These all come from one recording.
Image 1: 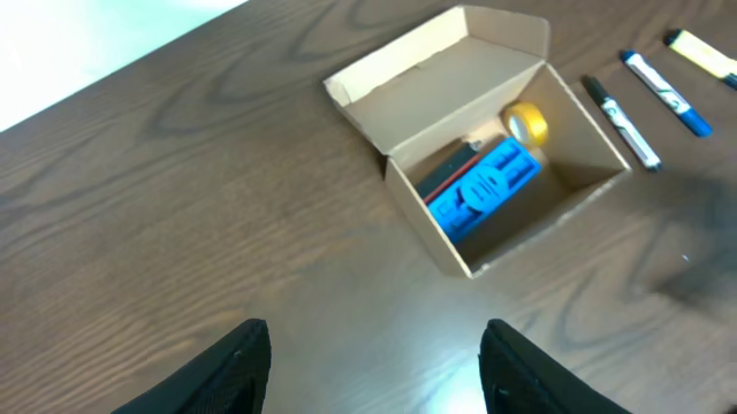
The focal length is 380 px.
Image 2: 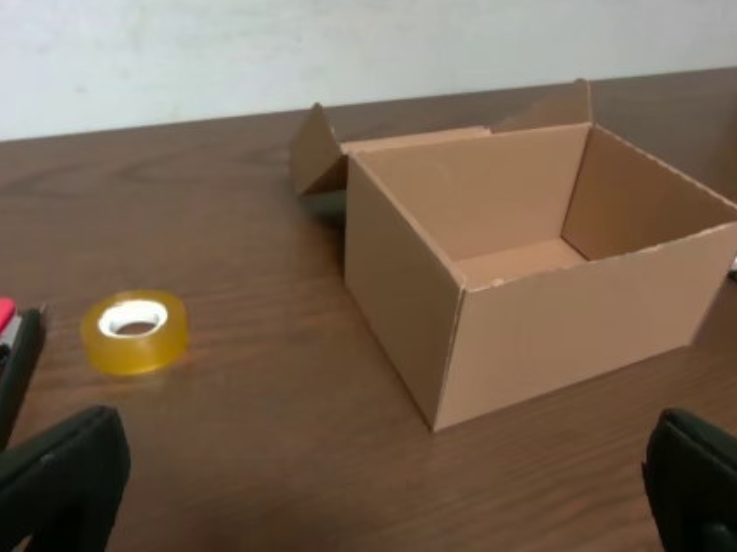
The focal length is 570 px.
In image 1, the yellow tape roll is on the right.
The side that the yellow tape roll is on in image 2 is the left.
